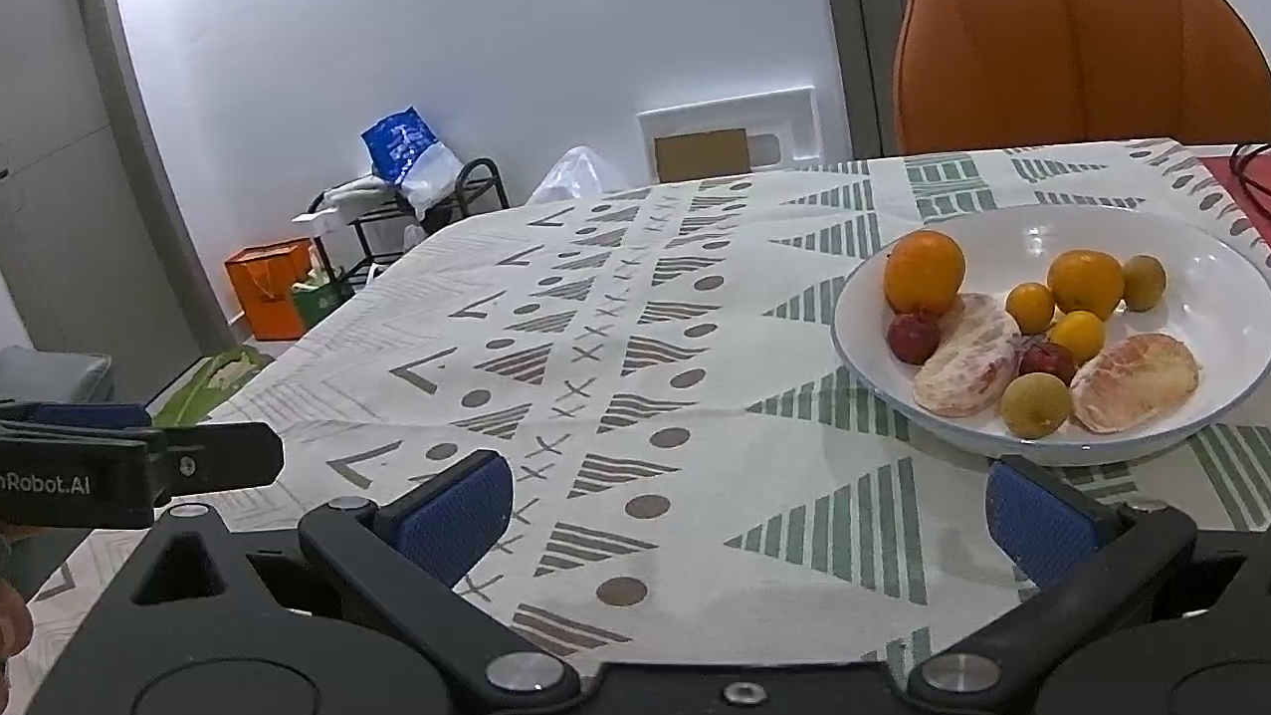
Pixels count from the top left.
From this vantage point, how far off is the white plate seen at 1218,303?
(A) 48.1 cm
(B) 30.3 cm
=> (B)
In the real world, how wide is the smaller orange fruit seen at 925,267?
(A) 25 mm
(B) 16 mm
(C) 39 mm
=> (C)
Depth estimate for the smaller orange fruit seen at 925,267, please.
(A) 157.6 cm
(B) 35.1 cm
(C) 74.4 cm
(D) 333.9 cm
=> (B)
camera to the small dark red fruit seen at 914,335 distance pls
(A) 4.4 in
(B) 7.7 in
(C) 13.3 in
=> (C)
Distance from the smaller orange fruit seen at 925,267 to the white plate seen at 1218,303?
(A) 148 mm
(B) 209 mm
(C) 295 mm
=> (A)
